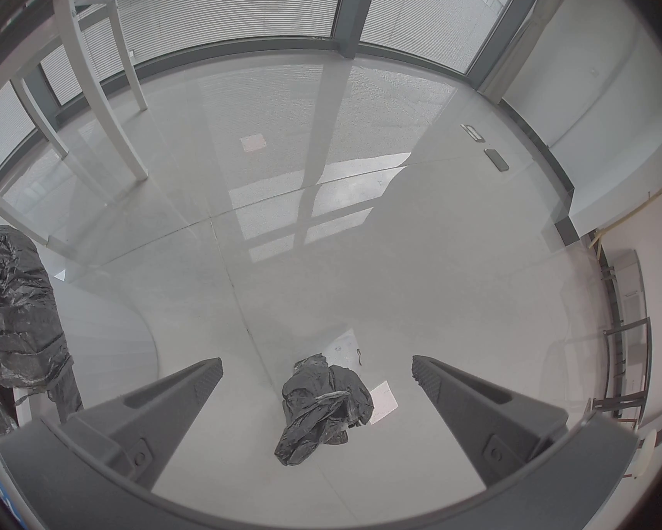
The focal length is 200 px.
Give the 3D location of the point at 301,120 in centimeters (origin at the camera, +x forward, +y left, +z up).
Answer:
(46.2, 7.3, 38.9)

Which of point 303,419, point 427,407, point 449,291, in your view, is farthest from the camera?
point 449,291

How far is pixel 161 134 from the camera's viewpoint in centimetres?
35.4

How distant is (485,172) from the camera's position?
60.5 centimetres

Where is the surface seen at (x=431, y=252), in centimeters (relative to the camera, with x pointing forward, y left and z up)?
(40.2, -21.3, 2.6)

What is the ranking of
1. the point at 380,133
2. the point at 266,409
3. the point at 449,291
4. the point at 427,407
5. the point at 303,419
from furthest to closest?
the point at 380,133 → the point at 449,291 → the point at 427,407 → the point at 266,409 → the point at 303,419

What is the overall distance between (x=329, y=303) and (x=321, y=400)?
0.193 meters

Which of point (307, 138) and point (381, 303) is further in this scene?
point (307, 138)

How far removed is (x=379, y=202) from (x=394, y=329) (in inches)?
10.15

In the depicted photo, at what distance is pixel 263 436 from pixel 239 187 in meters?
0.430

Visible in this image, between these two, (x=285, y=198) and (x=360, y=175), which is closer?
(x=285, y=198)

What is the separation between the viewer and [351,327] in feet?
1.026

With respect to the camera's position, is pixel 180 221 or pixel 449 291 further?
pixel 449 291

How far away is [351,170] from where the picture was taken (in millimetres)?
430

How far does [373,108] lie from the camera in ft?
1.866

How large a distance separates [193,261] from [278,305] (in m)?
0.162

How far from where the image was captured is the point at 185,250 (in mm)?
288

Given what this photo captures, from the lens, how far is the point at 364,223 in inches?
15.20

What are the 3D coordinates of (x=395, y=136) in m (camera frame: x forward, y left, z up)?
(0.527, -0.199, 0.382)

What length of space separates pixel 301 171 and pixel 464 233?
1.383 feet

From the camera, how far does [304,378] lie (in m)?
0.173

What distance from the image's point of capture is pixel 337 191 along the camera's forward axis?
1.307 feet

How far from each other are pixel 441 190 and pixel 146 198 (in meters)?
0.701
